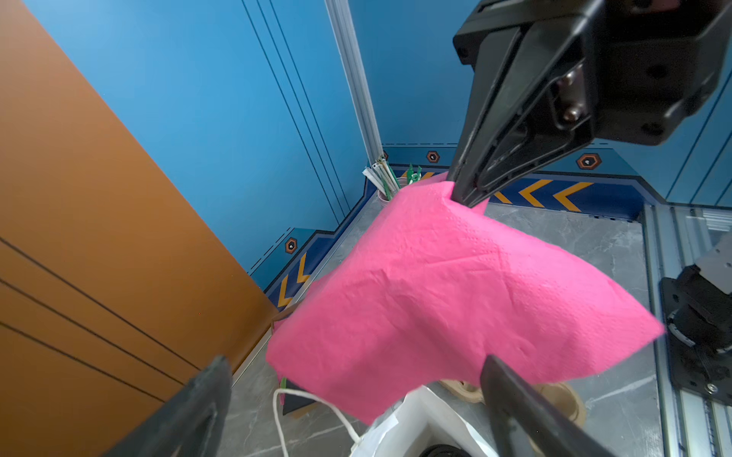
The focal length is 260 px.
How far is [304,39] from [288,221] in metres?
0.448

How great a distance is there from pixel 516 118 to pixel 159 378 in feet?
2.313

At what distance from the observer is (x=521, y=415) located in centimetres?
7.3

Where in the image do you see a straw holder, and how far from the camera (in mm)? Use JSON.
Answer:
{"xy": [386, 178], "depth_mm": 688}

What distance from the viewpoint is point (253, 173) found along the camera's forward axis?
2.008ft

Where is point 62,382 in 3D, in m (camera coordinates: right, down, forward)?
(-0.468, 0.238, 0.407)

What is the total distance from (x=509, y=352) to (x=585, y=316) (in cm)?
3.2

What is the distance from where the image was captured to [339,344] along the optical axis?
0.464ft

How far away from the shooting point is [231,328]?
2.062ft

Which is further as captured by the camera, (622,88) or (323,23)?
(323,23)

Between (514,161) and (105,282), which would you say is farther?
(105,282)

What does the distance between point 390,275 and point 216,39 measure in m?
0.601

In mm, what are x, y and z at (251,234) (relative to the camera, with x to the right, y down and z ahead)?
(-260, 26, 633)

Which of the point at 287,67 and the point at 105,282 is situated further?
the point at 287,67

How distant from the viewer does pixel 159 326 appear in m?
0.503

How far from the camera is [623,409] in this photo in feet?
1.277

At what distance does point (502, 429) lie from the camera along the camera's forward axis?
8.3 cm

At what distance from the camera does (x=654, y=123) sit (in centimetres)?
11.5

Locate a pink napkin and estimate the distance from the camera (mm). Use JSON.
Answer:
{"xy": [456, 296], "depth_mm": 119}
